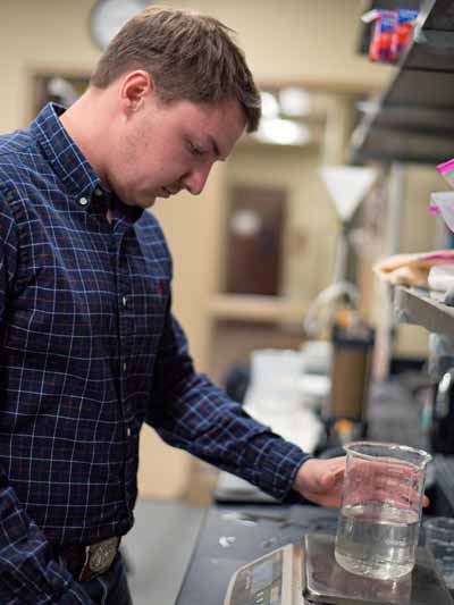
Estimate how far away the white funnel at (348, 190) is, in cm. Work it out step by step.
Edge pixels: (320, 174), (377, 174)
Physical size ≈ 23.7 cm
Size in pixels = 377 - 320 = 57 px
Focal length ≈ 760 px
Depth = focal length × physical size / size in pixels = 760 × 23.7 / 57 = 316.0 cm
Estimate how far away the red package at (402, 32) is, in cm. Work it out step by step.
Edge pixels: (405, 8), (396, 61)
Physical size ≈ 11.3 cm
Size in pixels = √((405 - 396)² + (61 - 8)²) = 54 px
Depth = focal length × physical size / size in pixels = 760 × 11.3 / 54 = 159.0 cm
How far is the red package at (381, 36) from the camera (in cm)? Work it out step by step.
Edge pixels: (379, 9), (378, 62)
Physical size ≈ 11.4 cm
Size in pixels = √((379 - 378)² + (62 - 9)²) = 53 px
Depth = focal length × physical size / size in pixels = 760 × 11.4 / 53 = 163.5 cm
